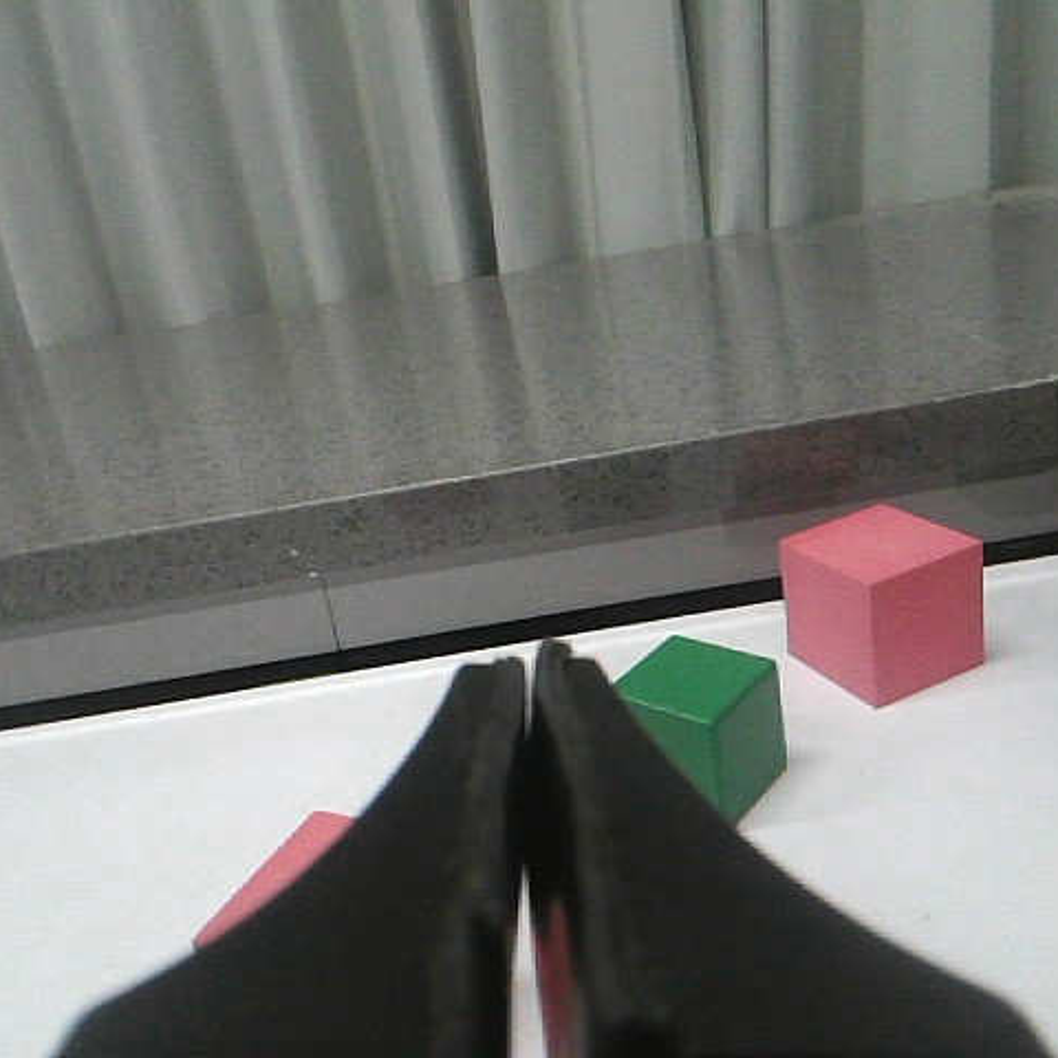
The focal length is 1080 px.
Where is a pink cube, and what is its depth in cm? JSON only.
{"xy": [884, 585], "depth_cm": 44.5}
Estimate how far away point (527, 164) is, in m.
1.092
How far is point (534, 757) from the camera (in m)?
0.111
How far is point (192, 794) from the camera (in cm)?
48.7
